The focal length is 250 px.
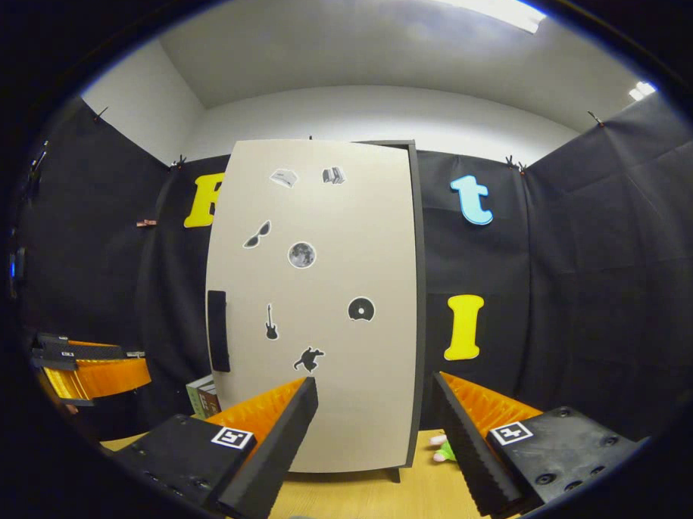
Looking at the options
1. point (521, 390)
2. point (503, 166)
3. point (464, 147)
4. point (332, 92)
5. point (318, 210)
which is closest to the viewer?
point (318, 210)

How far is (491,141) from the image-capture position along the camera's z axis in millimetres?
1263

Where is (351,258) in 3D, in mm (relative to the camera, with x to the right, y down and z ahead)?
(9, -2, 434)

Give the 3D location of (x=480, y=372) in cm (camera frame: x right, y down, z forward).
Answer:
(59.5, 58.1, 86.1)

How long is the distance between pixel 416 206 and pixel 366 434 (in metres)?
0.529

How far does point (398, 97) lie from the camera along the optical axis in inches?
54.88

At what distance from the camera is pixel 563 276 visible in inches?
27.70

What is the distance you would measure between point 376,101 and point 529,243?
1.478 metres

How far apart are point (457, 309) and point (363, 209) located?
0.721 meters

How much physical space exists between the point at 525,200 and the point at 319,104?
60.26 inches

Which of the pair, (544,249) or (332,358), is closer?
(332,358)

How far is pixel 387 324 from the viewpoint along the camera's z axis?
40.6cm

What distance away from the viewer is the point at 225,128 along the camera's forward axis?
1.425 meters

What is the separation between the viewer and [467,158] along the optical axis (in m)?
1.049

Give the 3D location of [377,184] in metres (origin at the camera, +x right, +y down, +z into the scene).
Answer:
(0.059, -0.169, 0.459)

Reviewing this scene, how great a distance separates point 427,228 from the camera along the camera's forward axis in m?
0.961

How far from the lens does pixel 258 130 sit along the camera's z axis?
1.398 meters

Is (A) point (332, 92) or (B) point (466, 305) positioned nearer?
(B) point (466, 305)

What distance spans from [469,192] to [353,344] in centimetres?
96.6

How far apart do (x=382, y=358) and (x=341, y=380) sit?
90 millimetres

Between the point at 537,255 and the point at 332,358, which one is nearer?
the point at 332,358

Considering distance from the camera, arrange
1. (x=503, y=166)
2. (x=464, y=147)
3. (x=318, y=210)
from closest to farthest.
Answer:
(x=318, y=210)
(x=503, y=166)
(x=464, y=147)

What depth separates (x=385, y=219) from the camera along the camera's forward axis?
44.4 cm
